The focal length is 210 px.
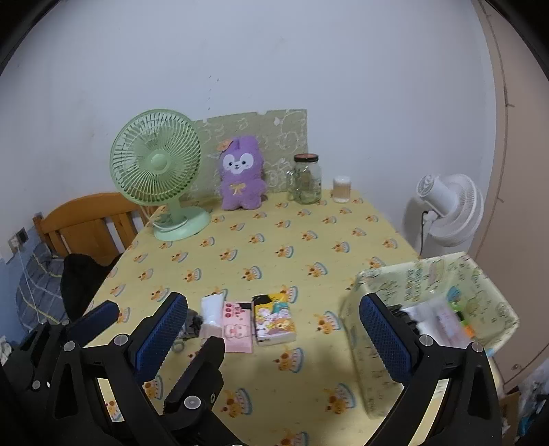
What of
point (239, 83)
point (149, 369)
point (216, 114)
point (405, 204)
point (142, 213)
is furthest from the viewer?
point (405, 204)

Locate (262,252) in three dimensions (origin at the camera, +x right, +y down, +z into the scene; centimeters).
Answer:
(-2.1, 3.6, 43.6)

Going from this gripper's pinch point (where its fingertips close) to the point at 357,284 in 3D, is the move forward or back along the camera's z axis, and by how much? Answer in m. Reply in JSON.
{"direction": "forward", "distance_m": 0.088}

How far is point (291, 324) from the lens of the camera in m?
0.258

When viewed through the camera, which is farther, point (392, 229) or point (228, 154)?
point (228, 154)

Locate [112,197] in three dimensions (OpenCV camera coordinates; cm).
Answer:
(-62.5, -14.8, 63.9)

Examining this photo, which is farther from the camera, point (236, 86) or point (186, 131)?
point (236, 86)

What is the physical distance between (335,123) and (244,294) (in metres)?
0.588

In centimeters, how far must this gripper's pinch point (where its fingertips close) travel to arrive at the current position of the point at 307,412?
16.9

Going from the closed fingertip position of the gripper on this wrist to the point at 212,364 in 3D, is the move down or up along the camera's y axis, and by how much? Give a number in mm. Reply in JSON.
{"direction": "down", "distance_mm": 27}

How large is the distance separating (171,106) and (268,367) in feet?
2.404

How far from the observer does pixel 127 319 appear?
0.290 meters

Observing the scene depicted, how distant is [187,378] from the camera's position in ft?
0.230

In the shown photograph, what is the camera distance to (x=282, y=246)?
44.9cm

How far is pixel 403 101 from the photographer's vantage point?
1.780ft

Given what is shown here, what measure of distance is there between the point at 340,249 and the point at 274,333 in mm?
240

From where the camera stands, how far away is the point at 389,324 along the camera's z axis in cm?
7.7

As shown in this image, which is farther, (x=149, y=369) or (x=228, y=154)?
(x=228, y=154)

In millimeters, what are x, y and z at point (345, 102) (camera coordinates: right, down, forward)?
(238, -432, 562)

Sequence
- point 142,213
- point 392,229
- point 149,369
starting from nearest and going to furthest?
1. point 149,369
2. point 392,229
3. point 142,213

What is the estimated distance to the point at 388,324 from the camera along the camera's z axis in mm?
77

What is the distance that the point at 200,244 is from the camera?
19.04 inches

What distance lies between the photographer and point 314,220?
53.3 centimetres

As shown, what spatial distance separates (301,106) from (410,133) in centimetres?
43.1

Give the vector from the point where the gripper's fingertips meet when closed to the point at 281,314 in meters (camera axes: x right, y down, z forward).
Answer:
(0.011, 0.070, 0.143)

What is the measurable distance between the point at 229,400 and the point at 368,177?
30.22 inches

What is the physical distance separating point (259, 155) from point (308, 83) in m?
0.289
